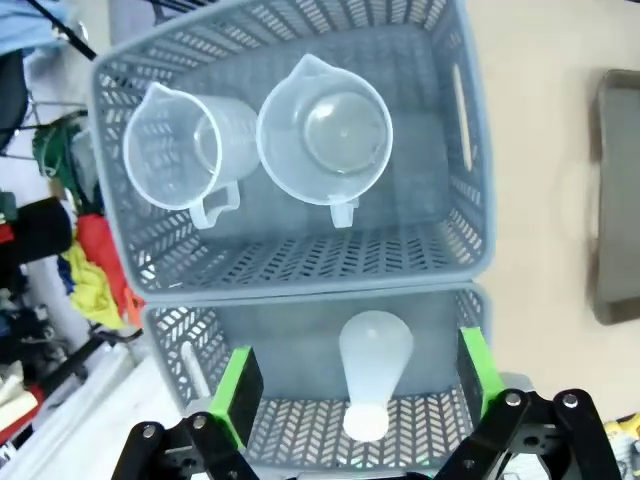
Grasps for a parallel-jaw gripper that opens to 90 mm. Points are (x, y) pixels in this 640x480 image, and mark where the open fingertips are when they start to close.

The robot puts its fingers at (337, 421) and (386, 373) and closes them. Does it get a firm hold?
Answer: Yes

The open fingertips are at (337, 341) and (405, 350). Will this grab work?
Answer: No

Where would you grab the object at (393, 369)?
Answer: [[336, 390], [401, 393]]

